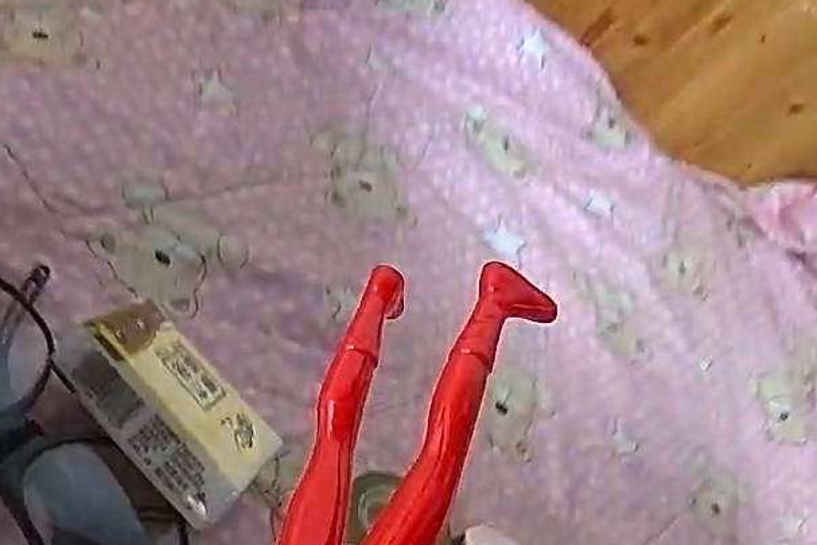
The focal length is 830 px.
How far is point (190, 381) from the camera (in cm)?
27.6
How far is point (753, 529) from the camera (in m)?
0.475
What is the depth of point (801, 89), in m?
0.541
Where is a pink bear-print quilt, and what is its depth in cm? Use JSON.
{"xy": [216, 90], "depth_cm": 38.8}
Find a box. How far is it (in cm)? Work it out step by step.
Location: (133, 369)
Edges: (88, 320), (243, 489)
Apparent size = sqrt((243 - 88)^2 + (489 - 320)^2) = 229 px
Physical size ≈ 7.3 cm
Depth = focal length * physical size / apparent size = 830 * 7.3 / 229 = 26.5 cm
